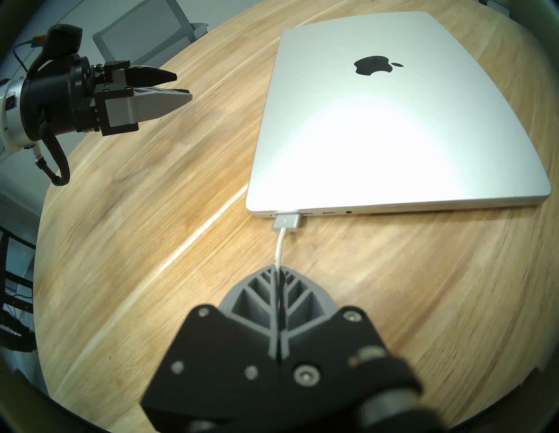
The distance of the plug at (x=287, y=221) from point (x=346, y=172) is about 2 inches.
The distance from the MacBook at (x=392, y=127) to point (x=353, y=25) is 8 inches.
The Euclidean distance from point (x=413, y=107) to point (x=456, y=157) measures 2 inches.
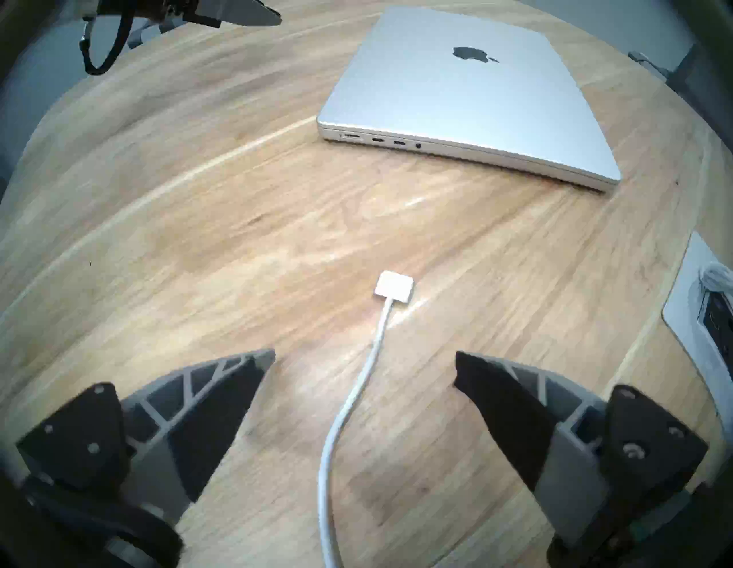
The distance of the macbook at (x=456, y=90) from the desk at (x=198, y=237) is about 9 inches.
The distance from point (x=348, y=499) to point (x=597, y=178) is 9 inches.
The Euclidean distance from point (x=537, y=97) to point (x=380, y=355) measures 10 inches.
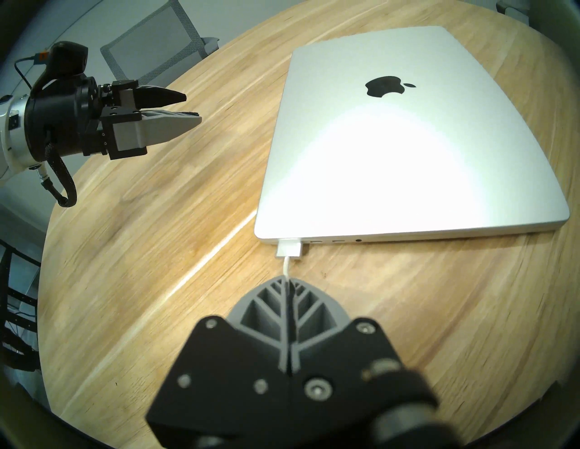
The distance of point (x=108, y=137) from the slim silver MacBook at (x=392, y=141) is about 9 inches.
The distance from point (x=289, y=138) to point (x=271, y=33) is 17 inches.
The Euclidean distance from point (x=341, y=150) to point (x=269, y=300) measures 5 inches.
